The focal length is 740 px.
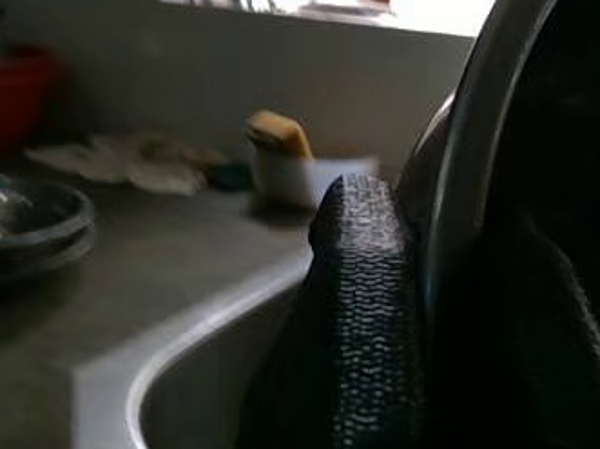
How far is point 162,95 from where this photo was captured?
0.918 meters

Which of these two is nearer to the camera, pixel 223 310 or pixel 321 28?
pixel 223 310

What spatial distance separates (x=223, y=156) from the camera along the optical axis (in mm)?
876

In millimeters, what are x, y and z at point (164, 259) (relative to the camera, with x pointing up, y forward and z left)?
(-25, 573, 102)

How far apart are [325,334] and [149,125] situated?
899 millimetres

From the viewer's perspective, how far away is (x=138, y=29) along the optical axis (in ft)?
3.003

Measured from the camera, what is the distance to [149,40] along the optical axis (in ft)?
2.989

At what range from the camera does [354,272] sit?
0.074 metres

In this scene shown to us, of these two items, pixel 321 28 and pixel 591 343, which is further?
pixel 321 28

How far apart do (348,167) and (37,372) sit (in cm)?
37.9

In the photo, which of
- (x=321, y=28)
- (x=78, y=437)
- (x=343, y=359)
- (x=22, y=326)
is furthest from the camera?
(x=321, y=28)

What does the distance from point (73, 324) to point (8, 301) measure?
0.053 m

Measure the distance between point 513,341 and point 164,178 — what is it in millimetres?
755

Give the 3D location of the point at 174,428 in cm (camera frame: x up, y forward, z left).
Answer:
(-11.2, 43.2, 6.9)

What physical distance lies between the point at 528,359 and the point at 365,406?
1.6 centimetres

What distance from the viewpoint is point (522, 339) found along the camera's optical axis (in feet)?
0.220

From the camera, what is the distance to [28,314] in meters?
0.467

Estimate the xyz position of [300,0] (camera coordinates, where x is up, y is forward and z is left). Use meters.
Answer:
(0.316, 1.015, 0.001)

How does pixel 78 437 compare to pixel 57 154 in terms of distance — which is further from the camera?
pixel 57 154

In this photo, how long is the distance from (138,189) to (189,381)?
359 mm

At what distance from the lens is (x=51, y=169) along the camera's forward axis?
81.4 centimetres

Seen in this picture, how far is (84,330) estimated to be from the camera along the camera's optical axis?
452 mm

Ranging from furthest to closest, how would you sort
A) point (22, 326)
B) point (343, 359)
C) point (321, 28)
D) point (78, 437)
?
point (321, 28) → point (22, 326) → point (78, 437) → point (343, 359)
